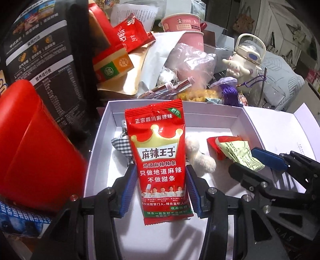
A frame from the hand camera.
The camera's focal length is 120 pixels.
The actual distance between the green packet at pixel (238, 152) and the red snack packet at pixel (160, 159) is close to 9.4cm.
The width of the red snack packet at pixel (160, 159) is 4.7cm.
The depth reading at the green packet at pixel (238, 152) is 12.4cm.
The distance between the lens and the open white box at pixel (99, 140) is 13.1cm.
